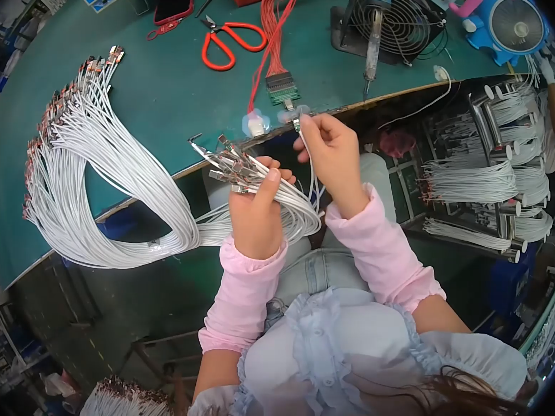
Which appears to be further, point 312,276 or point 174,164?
point 312,276

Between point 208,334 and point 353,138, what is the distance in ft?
1.100

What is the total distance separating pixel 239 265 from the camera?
0.236m

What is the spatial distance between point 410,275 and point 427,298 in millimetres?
47

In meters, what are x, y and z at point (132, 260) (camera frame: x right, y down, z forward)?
(-0.266, 0.100, 0.332)

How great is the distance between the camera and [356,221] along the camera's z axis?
0.809 feet

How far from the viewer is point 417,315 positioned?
0.208 meters

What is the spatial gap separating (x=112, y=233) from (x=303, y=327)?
1.108m

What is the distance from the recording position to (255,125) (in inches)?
9.73

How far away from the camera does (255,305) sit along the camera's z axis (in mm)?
269

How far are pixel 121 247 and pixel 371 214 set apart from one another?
0.398 meters

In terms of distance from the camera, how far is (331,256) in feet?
1.348

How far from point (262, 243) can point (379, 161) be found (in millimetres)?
500

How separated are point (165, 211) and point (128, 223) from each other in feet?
3.176

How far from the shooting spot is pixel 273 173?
237 mm

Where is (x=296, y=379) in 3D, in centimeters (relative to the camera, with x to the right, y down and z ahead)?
(2.3, 18.1, 17.8)

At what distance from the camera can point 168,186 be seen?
26.3 centimetres

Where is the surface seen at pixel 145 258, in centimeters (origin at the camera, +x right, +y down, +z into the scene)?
(-24.7, 9.8, 35.0)

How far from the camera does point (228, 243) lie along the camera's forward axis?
10.44 inches
